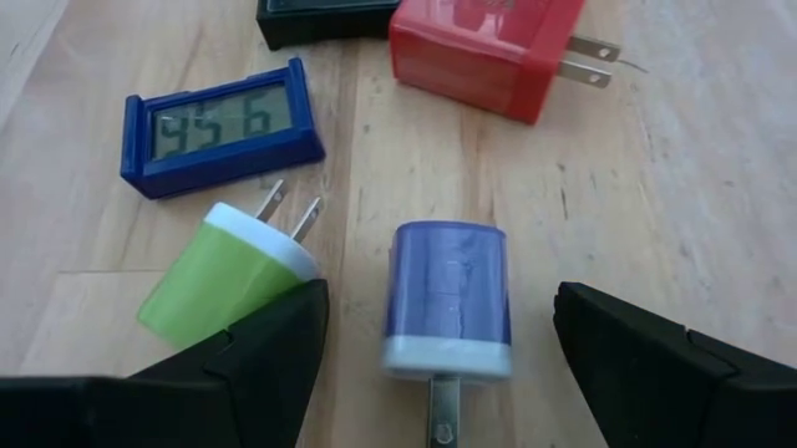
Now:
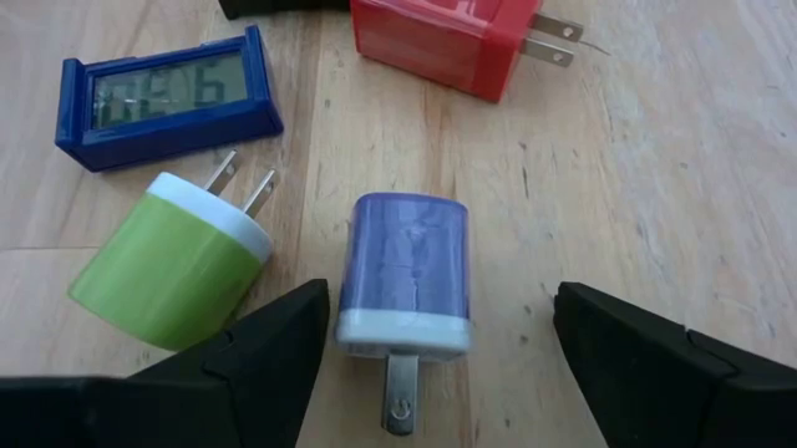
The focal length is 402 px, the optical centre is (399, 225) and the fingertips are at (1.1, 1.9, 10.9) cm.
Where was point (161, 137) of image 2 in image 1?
[213, 166]
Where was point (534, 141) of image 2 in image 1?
[572, 162]
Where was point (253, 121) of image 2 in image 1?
[297, 149]
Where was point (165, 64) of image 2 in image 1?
[215, 97]
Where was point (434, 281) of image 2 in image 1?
[475, 308]
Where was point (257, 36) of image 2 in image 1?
[300, 68]
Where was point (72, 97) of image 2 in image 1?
[134, 131]
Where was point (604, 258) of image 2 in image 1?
[648, 280]
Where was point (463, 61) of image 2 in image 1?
[500, 85]
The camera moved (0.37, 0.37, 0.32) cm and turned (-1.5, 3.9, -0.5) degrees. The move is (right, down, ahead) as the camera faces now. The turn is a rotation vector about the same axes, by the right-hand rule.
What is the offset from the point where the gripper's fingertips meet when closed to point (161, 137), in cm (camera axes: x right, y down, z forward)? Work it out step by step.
In image 1: (213, 166)
Lens distortion: small, but the shift is too small to rely on once the turn is undone
Depth by eye ≈ 11.8 cm
Right of the camera = (x − centre x) × depth / focal length = (161 − 399) × 11.8 / 402 = -7.0 cm
Down from the camera = (y − centre y) × depth / focal length = (137 − 225) × 11.8 / 402 = -2.6 cm
From the fingertips = (right, down, depth) − fingertips = (-7.0, -2.6, 11.8) − (1.1, 1.9, 10.9) = (-8.1, -4.5, 0.9) cm
Between the fingers? no
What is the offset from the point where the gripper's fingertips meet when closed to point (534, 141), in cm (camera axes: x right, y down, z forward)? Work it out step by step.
In image 1: (572, 162)
Lens distortion: small
With the camera's turn undone = (572, 162) rotated by (1.5, -3.9, 0.5) degrees = (542, 154)
Parallax in y = 154 − 141 = 13 px
Pixels from centre = 154 − 225 = -71 px
Depth = (focal length × move down − pixels from centre × move ahead) / parallax = (402 × 0.37 − (-71) × 0.32) / 13 = (148.74 − (-22.72)) / 13 = 171.46 / 13 = 13.2 cm
Right of the camera = (x − centre x) × depth / focal length = (534 − 399) × 13.2 / 402 = 4.4 cm
Down from the camera = (y − centre y) × depth / focal length = (141 − 225) × 13.2 / 402 = -2.8 cm
From the fingertips = (right, down, depth) − fingertips = (4.4, -2.8, 13.2) − (1.1, 1.9, 10.9) = (3.3, -4.7, 2.3) cm
Between the fingers? no
